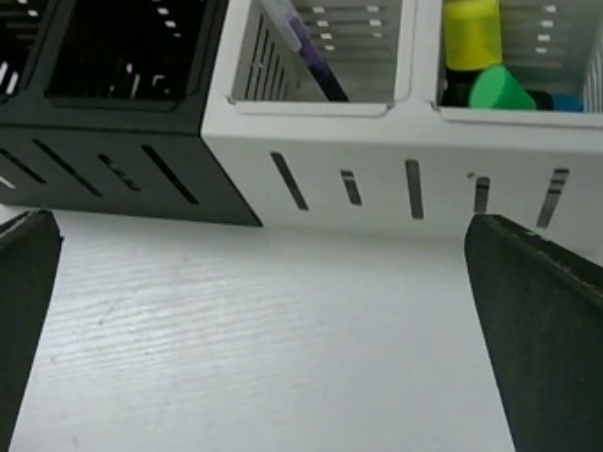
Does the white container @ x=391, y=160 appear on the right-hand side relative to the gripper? Yes.
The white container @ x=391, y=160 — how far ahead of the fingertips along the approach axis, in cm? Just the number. 10.8
